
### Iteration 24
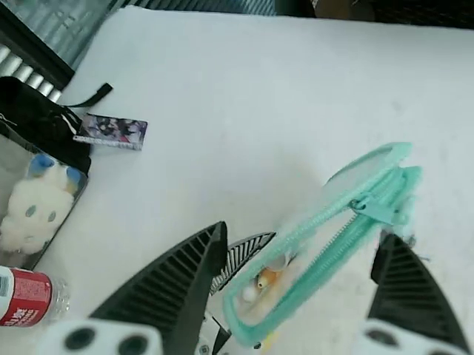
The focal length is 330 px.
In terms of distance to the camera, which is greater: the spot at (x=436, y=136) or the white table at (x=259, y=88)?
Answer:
The white table at (x=259, y=88)
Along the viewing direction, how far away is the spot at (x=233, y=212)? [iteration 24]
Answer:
41.4 centimetres
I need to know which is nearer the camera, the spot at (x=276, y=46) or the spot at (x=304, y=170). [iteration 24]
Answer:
The spot at (x=304, y=170)

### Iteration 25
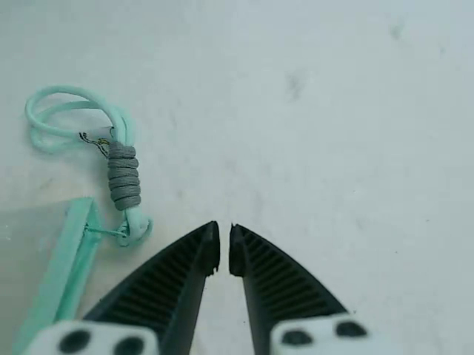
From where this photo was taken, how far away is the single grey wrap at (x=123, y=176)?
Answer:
19.9 centimetres
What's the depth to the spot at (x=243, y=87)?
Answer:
26.6 centimetres
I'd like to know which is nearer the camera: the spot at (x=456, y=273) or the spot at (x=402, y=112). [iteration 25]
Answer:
The spot at (x=456, y=273)
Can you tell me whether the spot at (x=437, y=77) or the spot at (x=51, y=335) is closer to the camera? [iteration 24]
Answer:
The spot at (x=51, y=335)
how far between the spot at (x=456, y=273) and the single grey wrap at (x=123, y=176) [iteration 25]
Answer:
21.2 centimetres
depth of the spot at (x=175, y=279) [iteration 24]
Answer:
10.0 centimetres
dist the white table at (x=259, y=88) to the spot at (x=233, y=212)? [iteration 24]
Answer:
18.6 centimetres
